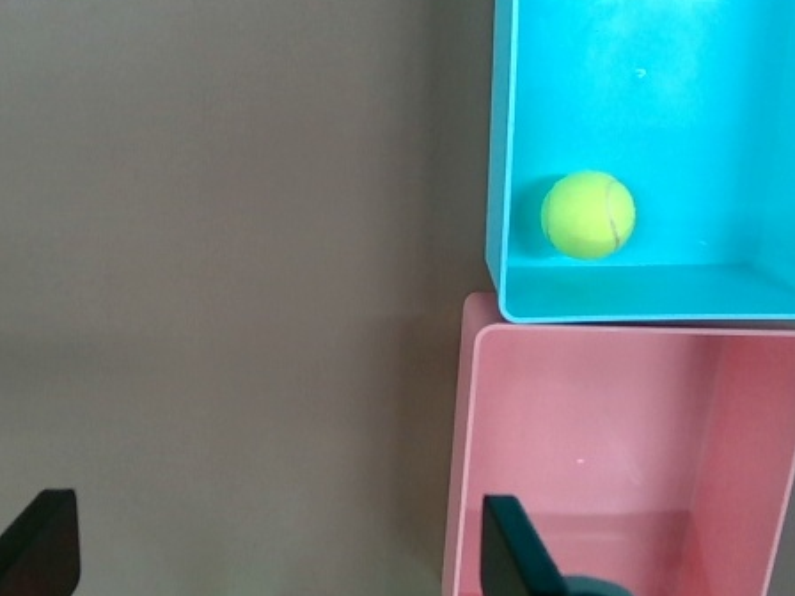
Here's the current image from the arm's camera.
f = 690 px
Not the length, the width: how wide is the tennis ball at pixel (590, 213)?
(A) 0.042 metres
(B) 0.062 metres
(B)
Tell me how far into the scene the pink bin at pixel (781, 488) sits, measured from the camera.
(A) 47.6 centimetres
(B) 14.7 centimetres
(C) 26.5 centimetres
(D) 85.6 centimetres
(A)
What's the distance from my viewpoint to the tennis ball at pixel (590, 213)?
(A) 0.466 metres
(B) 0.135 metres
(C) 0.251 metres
(A)
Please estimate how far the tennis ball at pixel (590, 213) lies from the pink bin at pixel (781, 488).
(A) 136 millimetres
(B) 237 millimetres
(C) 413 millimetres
(B)
